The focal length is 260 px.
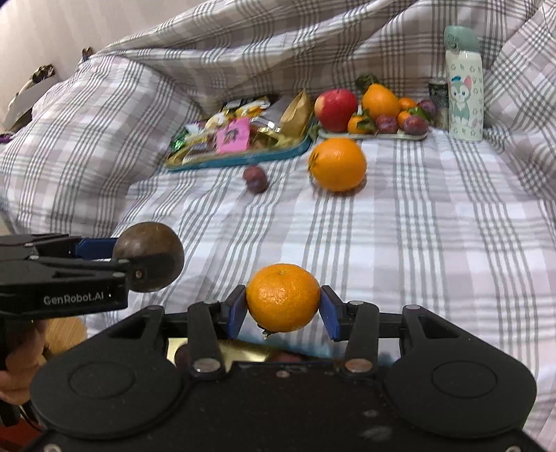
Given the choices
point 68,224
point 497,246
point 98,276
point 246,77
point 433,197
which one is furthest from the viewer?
point 246,77

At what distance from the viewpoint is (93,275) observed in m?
0.112

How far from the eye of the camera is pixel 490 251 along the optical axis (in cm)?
20.4

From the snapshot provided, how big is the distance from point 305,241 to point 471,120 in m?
0.331

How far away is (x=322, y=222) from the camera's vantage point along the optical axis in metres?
0.301

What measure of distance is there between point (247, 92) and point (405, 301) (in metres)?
0.547

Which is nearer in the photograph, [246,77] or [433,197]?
[433,197]

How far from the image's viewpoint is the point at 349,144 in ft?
0.969

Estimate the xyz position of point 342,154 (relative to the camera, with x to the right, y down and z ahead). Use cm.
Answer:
(6.7, -8.7, 29.1)

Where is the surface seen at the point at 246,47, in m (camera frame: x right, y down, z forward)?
(-0.075, -0.360, 0.421)

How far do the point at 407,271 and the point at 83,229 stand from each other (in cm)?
53.3

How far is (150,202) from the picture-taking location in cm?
45.5

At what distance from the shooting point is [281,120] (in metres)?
0.406

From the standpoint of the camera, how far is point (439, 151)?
1.087 feet

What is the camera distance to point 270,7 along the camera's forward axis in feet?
1.168

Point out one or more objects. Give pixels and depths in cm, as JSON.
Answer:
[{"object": "checked cloth", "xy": [417, 226], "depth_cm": 25.8}, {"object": "pale green bottle", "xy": [465, 85], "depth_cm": 28.1}, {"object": "brown fruit", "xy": [149, 256], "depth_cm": 18.0}, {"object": "dark can", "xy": [439, 90], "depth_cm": 35.0}, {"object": "pale plate", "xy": [369, 137], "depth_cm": 38.2}, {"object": "small mandarin", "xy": [283, 297], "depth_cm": 12.6}]

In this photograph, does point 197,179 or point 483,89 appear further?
point 197,179

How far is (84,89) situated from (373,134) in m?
0.638
